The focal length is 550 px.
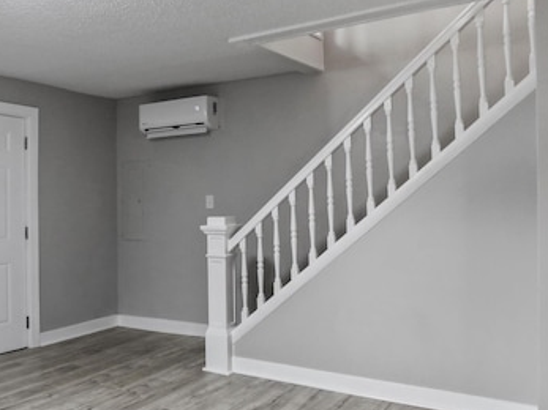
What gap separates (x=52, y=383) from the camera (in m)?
3.62

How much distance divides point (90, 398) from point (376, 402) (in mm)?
1804

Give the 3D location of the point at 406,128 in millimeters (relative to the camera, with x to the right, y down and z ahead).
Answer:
(972, -576, 4315)

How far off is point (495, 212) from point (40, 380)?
315 centimetres

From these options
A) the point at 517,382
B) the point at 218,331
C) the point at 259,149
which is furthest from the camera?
the point at 259,149

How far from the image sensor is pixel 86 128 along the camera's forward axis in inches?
204

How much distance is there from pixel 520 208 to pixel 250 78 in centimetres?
252

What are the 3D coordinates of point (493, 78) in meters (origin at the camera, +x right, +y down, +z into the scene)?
(1.48, -0.88, 4.05)

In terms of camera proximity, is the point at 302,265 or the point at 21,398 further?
the point at 302,265

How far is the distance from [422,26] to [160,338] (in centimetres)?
346

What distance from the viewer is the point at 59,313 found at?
15.9ft

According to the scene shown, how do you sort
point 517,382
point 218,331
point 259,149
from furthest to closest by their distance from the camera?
1. point 259,149
2. point 218,331
3. point 517,382

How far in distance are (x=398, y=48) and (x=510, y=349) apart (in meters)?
2.31

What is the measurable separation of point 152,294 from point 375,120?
2.70 meters

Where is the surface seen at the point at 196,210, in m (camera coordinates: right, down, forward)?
(-0.75, 0.05, 5.18)

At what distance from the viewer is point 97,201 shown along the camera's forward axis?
5311 millimetres

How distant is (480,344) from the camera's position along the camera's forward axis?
338 cm

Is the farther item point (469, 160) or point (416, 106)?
point (416, 106)

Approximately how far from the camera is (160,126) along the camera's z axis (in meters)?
5.08

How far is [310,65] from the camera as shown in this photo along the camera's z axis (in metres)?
4.41

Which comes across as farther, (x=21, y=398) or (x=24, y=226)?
(x=24, y=226)

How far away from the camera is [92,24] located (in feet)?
10.5

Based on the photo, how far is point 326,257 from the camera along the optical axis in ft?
12.3
